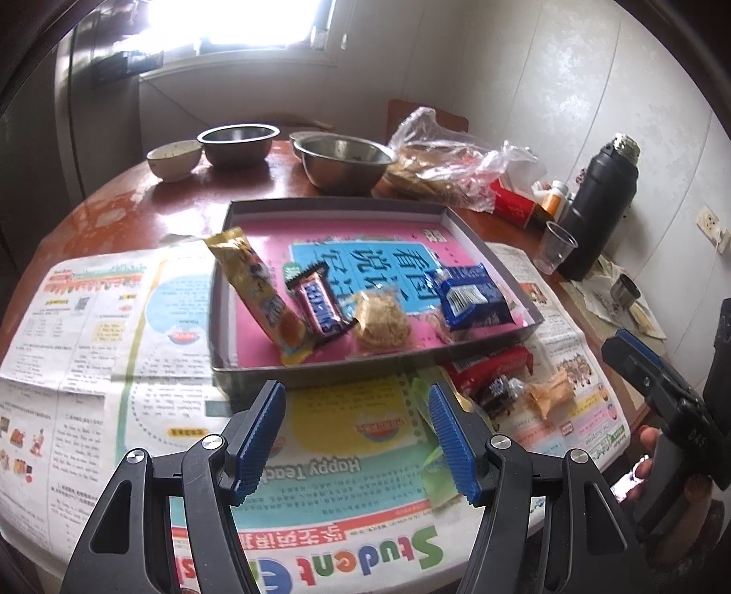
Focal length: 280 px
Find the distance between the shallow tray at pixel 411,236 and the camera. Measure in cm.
roughly 35.4cm
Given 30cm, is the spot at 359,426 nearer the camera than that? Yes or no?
yes
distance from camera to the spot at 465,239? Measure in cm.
roughly 35.5cm
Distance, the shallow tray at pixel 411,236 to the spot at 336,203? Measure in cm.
roughly 10.5cm
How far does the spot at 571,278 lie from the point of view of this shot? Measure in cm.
roughly 40.9cm
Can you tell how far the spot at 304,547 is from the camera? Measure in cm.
roughly 12.4cm
